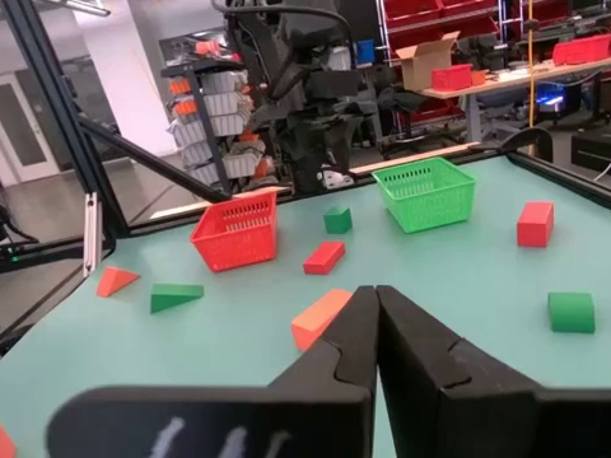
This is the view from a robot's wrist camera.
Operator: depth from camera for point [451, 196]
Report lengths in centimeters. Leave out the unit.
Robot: 50.1
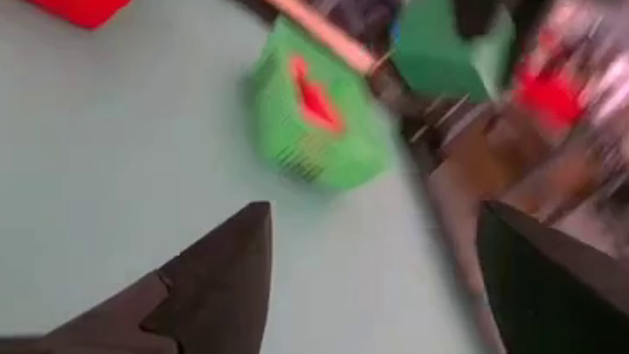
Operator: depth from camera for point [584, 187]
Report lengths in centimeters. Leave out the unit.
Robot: 348.4
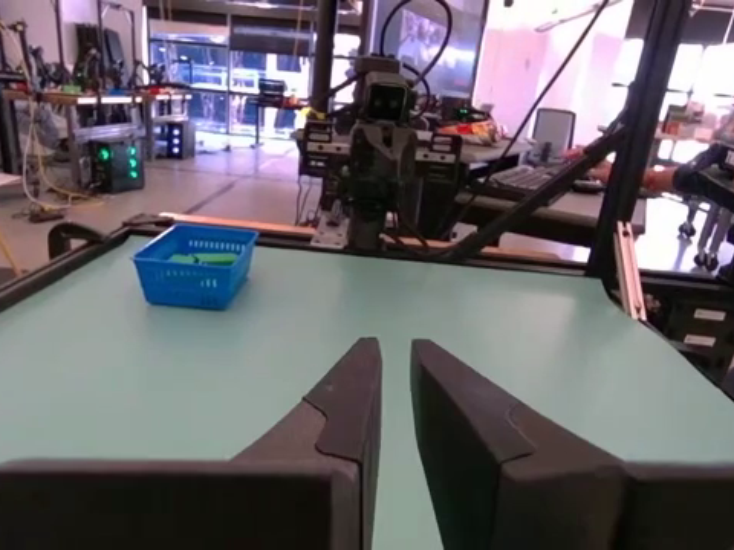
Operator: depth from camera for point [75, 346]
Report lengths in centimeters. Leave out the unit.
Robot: 44.0
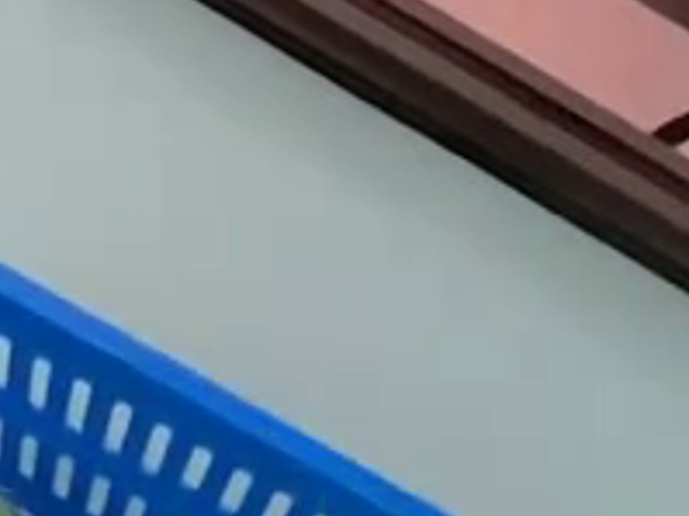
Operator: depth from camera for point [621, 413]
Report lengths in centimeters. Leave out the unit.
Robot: 23.8
